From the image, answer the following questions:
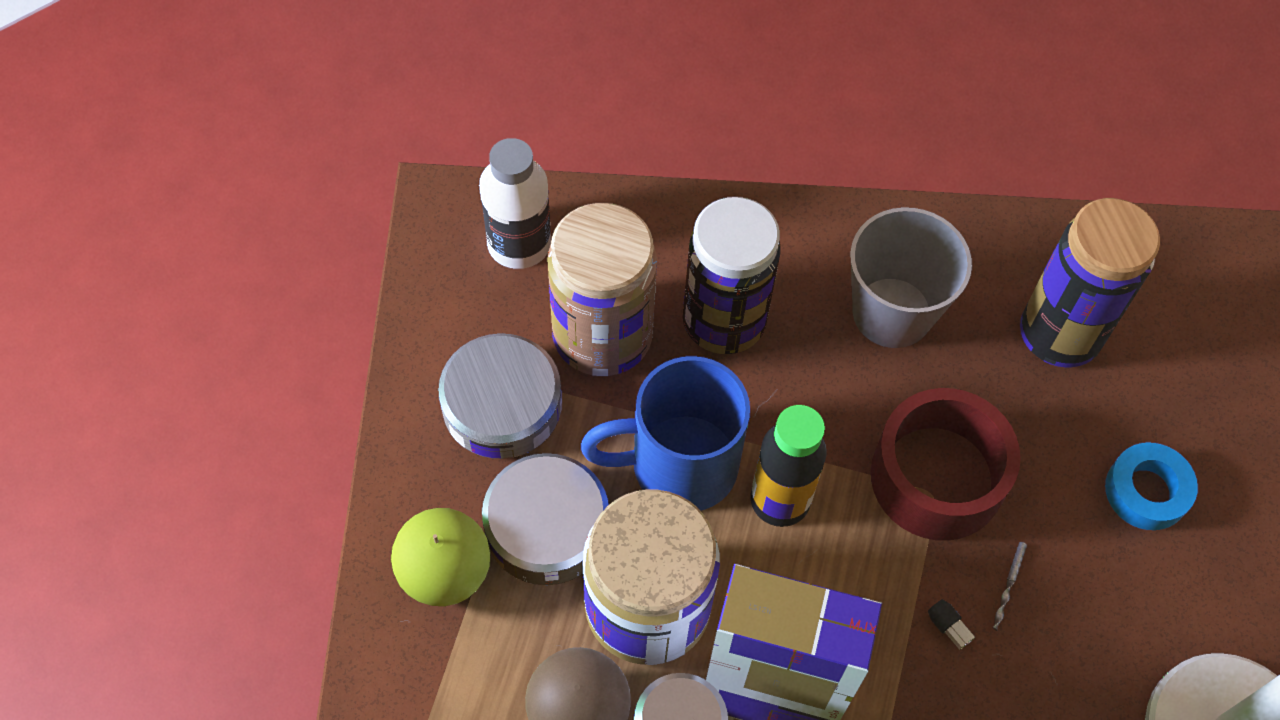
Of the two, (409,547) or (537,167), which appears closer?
(409,547)

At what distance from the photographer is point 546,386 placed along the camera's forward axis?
1.06 m

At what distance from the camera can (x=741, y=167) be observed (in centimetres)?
205.1

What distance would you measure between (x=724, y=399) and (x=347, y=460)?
0.91 m

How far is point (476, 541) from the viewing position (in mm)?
997

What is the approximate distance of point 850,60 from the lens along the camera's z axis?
7.006 feet

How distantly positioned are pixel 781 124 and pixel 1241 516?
1.13 metres

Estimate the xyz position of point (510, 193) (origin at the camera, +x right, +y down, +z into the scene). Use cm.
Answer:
(-9.0, -11.6, 106.7)

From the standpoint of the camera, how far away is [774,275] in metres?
1.04

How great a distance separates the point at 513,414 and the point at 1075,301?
39.0cm

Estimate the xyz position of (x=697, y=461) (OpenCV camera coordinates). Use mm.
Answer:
(37, 65, 981)

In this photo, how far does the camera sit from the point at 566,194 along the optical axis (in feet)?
3.86

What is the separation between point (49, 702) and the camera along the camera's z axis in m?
1.71

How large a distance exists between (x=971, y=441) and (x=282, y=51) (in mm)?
1357

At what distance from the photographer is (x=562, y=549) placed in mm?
1011

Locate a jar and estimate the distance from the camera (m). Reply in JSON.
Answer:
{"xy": [650, 576], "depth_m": 0.921}

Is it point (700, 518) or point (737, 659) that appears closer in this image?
point (737, 659)

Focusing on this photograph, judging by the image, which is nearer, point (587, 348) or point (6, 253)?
point (587, 348)
